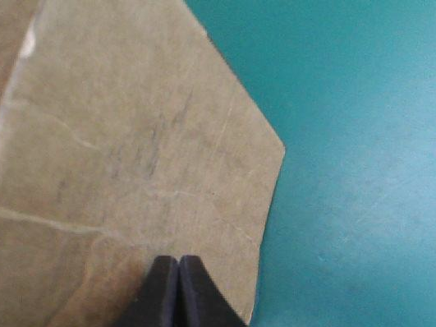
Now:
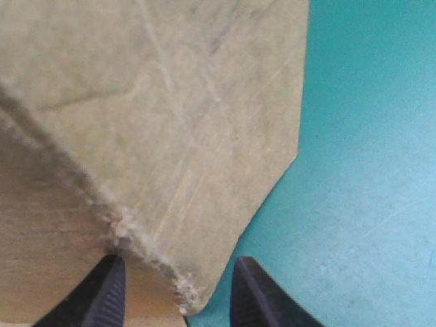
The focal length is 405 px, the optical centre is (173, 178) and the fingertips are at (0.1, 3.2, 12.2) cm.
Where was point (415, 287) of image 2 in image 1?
[410, 267]
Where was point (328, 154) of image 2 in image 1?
[314, 144]
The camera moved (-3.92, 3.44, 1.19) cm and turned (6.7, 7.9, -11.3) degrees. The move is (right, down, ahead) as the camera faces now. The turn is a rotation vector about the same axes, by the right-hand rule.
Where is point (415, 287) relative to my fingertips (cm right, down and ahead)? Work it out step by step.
Match in image 1: (410, 267)
Lens distortion: small
With the camera's turn undone = (410, 267) rotated by (-6.7, -7.9, 11.3) degrees = (322, 349)
Disparity in x = 322 - 415 = -93 px
Pixels from centre = 322 - 173 = 149 px
Depth = (focal length * move right - pixels from centre * move ahead) / disparity = (405 * (-3.92) - 149 * 1.19) / (-93) = (-1587.6 - 177.31) / (-93) = -1764.91 / (-93) = 19.0 cm
Right of the camera ≈ 11.2 cm
Down from the camera ≈ 5.1 cm
Offset = (right, down, depth) - fingertips = (11.2, 5.1, 19.0) - (0.1, 3.2, 12.2) = (11.1, 1.9, 6.8) cm
Is that point where the fingertips would close? no
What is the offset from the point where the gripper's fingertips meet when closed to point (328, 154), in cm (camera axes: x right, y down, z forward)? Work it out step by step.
Match in image 1: (314, 144)
Lens distortion: small
With the camera's turn undone = (314, 144) rotated by (-6.7, -7.9, 11.3) degrees = (253, 213)
Disparity in x = 253 - 328 = -75 px
Pixels from centre = 253 - 173 = 80 px
Depth = (focal length * move right - pixels from centre * move ahead) / disparity = (405 * (-3.92) - 80 * 1.19) / (-75) = (-1587.6 - 95.2) / (-75) = -1682.8 / (-75) = 22.4 cm
Right of the camera = (x - centre x) * depth / focal length = (328 - 173) * 22.4 / 405 = 8.6 cm
Down from the camera = (y - centre y) * depth / focal length = (154 - 178) * 22.4 / 405 = -1.3 cm
Offset = (right, down, depth) - fingertips = (8.6, -1.3, 22.4) - (0.1, 3.2, 12.2) = (8.5, -4.5, 10.2) cm
Is that point where the fingertips would close? no
